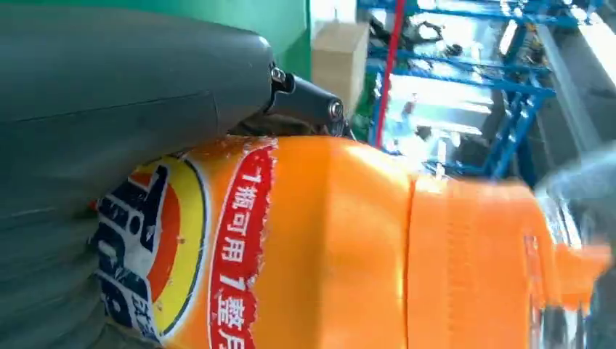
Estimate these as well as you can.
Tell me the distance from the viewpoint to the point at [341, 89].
Approximately 84.7 cm.
